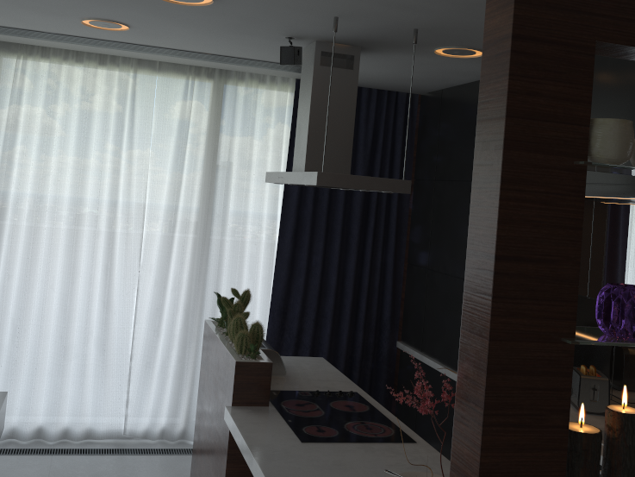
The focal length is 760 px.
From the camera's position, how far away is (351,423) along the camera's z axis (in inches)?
137

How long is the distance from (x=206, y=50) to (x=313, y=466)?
8.32ft

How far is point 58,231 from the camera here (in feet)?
16.4

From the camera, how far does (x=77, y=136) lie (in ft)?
16.3

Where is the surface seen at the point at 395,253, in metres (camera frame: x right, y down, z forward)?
(0.57, 0.10, 5.60)

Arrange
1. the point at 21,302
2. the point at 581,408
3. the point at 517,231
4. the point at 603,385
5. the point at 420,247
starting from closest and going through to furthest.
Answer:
the point at 517,231 → the point at 581,408 → the point at 603,385 → the point at 21,302 → the point at 420,247

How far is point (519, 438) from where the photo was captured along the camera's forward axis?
1.43 meters

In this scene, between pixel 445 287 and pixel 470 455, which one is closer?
pixel 470 455

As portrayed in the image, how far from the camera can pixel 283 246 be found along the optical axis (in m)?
5.35

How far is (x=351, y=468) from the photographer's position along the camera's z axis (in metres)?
2.94

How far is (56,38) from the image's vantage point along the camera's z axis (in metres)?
4.39

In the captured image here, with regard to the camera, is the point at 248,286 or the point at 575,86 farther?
the point at 248,286

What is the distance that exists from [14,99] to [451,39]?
2.87 m

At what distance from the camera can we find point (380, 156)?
17.9 ft

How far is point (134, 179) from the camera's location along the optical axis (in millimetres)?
5108

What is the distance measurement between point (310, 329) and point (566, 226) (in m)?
4.11

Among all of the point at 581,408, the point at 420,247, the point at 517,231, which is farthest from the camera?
the point at 420,247

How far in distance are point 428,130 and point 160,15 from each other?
2361mm

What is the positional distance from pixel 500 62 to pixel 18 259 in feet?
14.0

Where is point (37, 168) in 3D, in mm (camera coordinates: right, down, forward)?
(-1823, -452, 4890)

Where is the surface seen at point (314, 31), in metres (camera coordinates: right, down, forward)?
(-0.02, -1.01, 3.64)

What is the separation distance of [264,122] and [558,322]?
407cm

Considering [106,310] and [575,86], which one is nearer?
[575,86]
